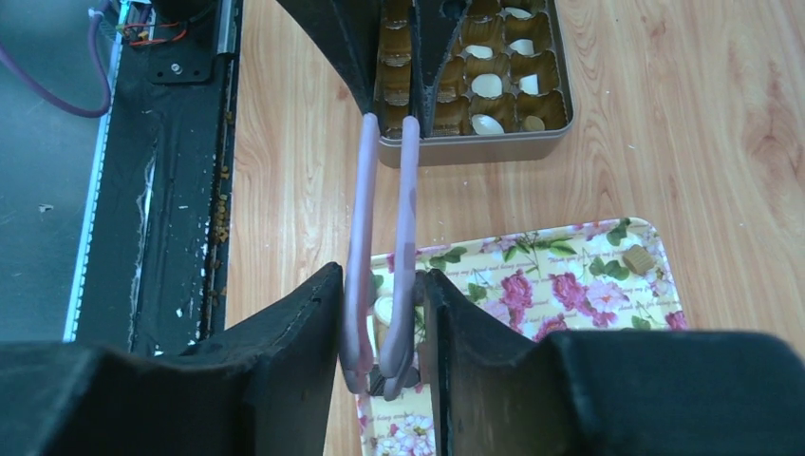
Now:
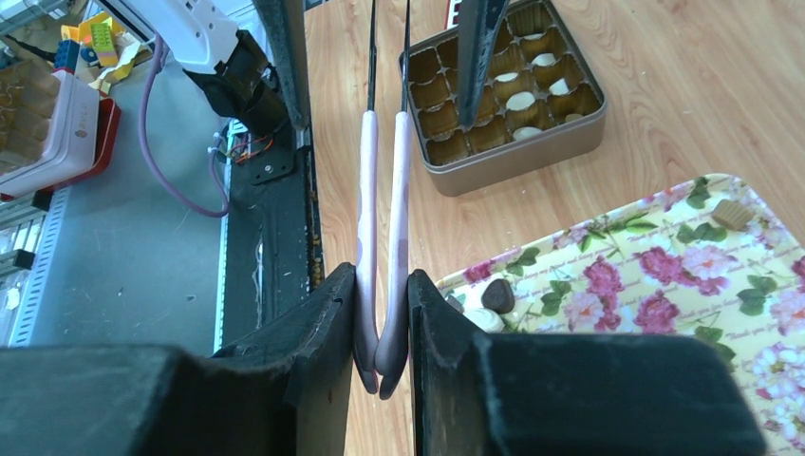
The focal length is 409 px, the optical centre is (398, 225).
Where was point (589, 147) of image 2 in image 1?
[538, 156]
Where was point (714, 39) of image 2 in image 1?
[675, 80]
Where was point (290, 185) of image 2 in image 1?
[203, 98]
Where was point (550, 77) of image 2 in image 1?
[522, 65]
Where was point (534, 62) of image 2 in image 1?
[514, 46]
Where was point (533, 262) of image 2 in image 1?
[456, 260]
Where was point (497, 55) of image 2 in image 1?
[479, 22]
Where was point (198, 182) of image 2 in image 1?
[72, 54]
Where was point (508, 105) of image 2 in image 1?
[474, 86]
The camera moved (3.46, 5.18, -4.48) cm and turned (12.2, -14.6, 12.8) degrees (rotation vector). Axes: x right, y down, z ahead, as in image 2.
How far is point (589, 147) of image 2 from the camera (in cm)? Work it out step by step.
Same point in image 1: (538, 156)
Lens distortion: small
Without the rotation = (538, 156) rotated by (-12.2, 14.6, -12.8) degrees = (651, 196)
Shift in x = 651 - 589 = 62 px
Pixels from centre = 651 - 398 = 253 px
Depth = (focal length * move right - pixels from centre * move ahead) / shift = (409 * 3.46 - 253 * (-4.48)) / 62 = (1415.14 - (-1133.44)) / 62 = 2548.58 / 62 = 41.1 cm
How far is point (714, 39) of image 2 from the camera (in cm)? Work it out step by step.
Same point in image 1: (675, 80)
Lens distortion: small
Without the rotation = (675, 80) rotated by (-12.2, 14.6, -12.8) degrees = (791, 74)
Shift in x = 791 - 714 = 77 px
Pixels from centre = 791 - 398 = 393 px
Depth = (focal length * move right - pixels from centre * move ahead) / shift = (409 * 3.46 - 393 * (-4.48)) / 77 = (1415.14 - (-1760.64)) / 77 = 3175.78 / 77 = 41.2 cm
